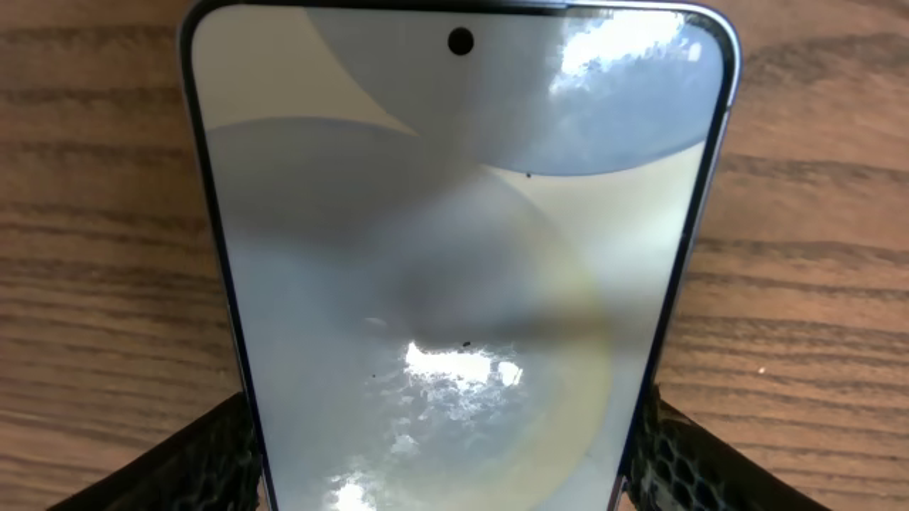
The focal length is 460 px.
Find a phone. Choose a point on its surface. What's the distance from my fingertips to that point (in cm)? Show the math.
Where the fingertips would meet: at (451, 419), depth ~ 9.5 cm
Phone: at (459, 148), depth ~ 6.6 cm
Forward = object depth - fingertip depth = 6.6 - 9.5 = -2.9 cm
Right of the fingertips ~ 0.1 cm
Down from the fingertips ~ -4.9 cm
Total distance = sqrt(forward**2 + right**2 + down**2) = sqrt((-2.9)**2 + 0.1**2 + (-4.9)**2) = 5.7 cm
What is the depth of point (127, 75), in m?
0.072
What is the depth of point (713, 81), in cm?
6.3
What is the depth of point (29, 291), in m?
0.089
